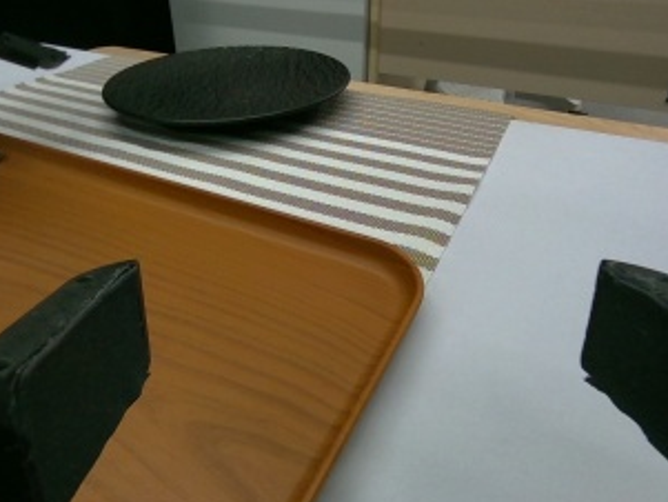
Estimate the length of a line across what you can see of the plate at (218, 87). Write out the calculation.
Real size ≈ 20.3 cm
Edge pixels: (103, 94), (348, 78)
Apparent size = sqrt((348 - 103)^2 + (94 - 78)^2) = 246 px
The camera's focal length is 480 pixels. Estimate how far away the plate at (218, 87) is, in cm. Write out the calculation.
Depth = focal length * real size / apparent size = 480 * 20.3 / 246 = 39.6 cm
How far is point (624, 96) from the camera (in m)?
1.23
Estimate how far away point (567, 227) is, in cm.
26.4
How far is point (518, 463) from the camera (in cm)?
15.4
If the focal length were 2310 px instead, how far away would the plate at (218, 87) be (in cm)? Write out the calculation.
Depth = focal length * real size / apparent size = 2310 * 20.3 / 246 = 190.6 cm
